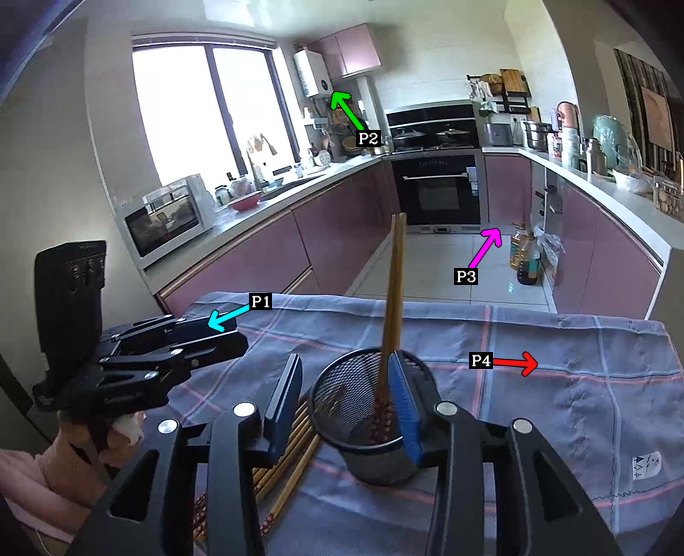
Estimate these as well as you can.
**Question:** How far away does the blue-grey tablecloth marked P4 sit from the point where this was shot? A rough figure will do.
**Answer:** 0.2 meters.

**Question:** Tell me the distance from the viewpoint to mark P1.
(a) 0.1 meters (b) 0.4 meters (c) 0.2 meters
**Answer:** (c)

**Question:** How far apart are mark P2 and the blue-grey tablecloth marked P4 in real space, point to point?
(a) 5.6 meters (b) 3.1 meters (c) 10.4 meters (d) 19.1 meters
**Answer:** (b)

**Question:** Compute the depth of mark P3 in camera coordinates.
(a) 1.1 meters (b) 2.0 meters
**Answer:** (b)

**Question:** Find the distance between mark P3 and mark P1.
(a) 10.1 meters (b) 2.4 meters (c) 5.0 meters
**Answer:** (b)

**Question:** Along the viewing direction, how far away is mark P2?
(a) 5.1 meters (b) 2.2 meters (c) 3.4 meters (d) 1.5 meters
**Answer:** (b)

